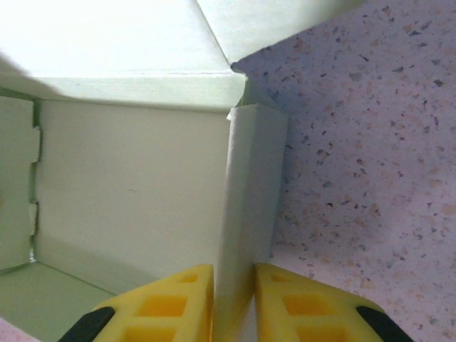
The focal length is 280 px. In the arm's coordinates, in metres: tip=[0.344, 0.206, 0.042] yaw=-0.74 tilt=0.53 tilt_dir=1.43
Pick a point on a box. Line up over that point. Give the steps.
Box: pixel (141, 149)
Spot straight below the gripper: (233, 277)
Offset right in the image ≈ -0.056 m
Offset up in the image ≈ 0.045 m
Image right, in the arm's axes = (cos(yaw), sin(yaw)) = (cos(-0.74), sin(-0.74)) = (0.738, -0.674)
Image up, in the arm's axes = (-sin(yaw), cos(yaw)) = (0.674, 0.738)
Move = offset right · image right + offset up · image up = -0.056 · (0.738, -0.674) + 0.045 · (0.674, 0.738) = (-0.011, 0.071) m
Goal = tip + move = (0.344, 0.206) + (-0.011, 0.071) = (0.333, 0.277) m
Length of the move = √((-0.011)² + 0.071²) = 0.072 m
Lined up already (within 0.02 m)? 0.072 ≥ 0.02, so no
